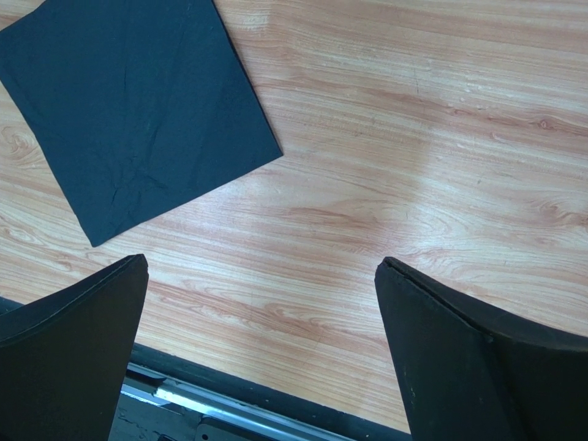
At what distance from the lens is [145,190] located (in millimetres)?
327

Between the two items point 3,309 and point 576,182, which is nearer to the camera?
point 576,182

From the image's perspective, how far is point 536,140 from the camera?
27.3 centimetres

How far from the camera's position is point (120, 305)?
0.12 meters

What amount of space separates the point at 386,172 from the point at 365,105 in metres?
0.05

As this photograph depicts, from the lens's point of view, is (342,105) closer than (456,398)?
No

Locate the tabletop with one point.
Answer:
(473, 165)

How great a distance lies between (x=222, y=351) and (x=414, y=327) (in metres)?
0.27

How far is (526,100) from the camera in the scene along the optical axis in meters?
0.27

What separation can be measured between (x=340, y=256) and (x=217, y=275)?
0.348 feet

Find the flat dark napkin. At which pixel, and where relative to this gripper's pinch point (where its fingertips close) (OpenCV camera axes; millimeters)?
(127, 110), offset (-124, -108, 166)

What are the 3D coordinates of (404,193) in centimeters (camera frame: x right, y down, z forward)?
(8.0, -1.9, 29.5)

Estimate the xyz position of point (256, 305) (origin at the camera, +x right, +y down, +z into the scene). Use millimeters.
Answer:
(-33, 73, 335)

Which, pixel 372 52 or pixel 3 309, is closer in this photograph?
pixel 372 52

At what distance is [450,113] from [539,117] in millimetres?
54

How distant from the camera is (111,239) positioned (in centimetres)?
34.7

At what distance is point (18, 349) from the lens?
0.07 metres

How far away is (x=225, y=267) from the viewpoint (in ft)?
1.09

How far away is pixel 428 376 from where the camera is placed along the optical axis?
10.5 cm
